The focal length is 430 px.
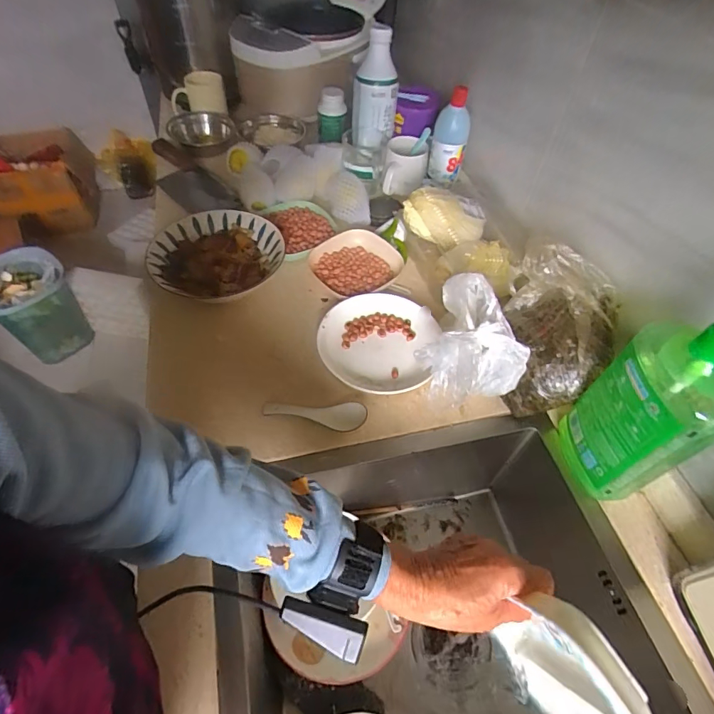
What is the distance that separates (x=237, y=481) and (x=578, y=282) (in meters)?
0.450

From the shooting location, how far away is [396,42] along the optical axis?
105.9 centimetres

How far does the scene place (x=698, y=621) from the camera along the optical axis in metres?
0.433

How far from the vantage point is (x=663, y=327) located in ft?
1.371

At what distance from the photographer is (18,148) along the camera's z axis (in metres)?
2.200

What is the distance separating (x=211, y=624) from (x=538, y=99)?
87.3cm

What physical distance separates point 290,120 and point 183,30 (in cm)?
32.0

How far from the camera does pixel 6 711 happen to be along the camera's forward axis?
0.465 ft

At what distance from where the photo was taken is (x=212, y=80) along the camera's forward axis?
40.81 inches

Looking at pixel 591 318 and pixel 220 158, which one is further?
pixel 220 158

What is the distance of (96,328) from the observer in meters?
1.710

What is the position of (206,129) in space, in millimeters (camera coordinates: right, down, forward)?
(-352, -532, 1013)

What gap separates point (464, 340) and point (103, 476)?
35.1cm

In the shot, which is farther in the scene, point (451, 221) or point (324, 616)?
point (451, 221)

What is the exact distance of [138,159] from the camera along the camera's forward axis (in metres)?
2.316

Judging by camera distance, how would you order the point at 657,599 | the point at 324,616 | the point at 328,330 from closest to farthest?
the point at 324,616
the point at 657,599
the point at 328,330

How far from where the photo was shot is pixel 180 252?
707 mm

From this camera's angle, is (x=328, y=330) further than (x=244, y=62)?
No

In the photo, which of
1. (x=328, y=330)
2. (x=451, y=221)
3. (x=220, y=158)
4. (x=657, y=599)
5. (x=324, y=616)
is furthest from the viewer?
(x=220, y=158)

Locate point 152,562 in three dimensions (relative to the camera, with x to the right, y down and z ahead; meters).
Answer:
(-0.145, 0.146, 0.307)

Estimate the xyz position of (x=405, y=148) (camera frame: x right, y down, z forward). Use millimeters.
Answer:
(96, -414, 861)

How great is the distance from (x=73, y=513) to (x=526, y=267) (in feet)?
1.662

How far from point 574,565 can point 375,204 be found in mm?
706
